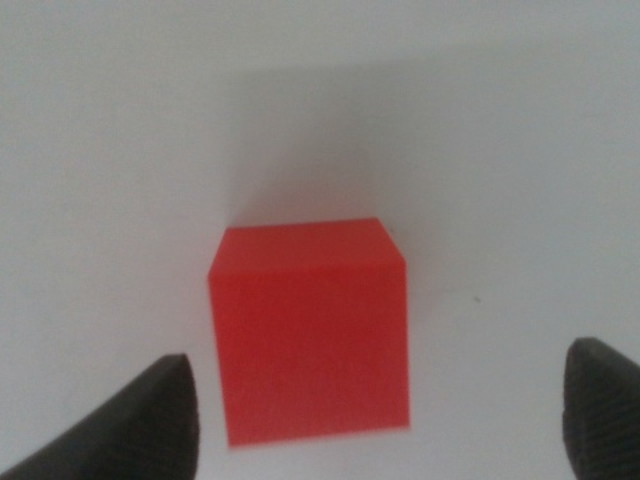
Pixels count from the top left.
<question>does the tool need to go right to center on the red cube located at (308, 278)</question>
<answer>No</answer>
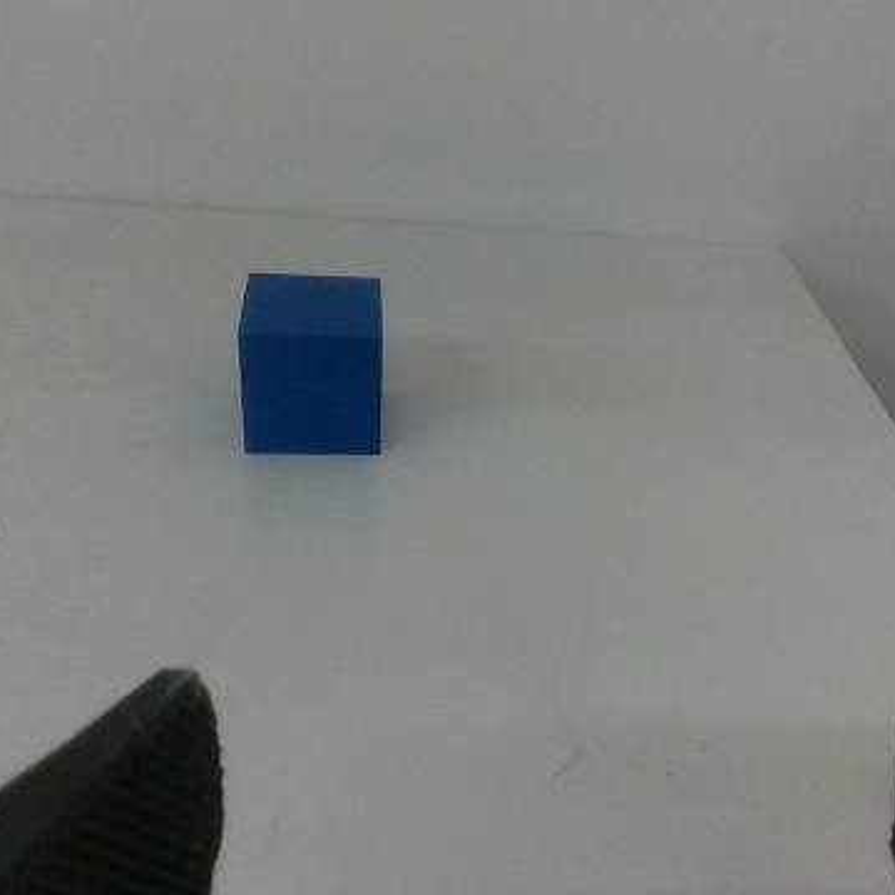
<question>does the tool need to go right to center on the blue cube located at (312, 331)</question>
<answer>No</answer>
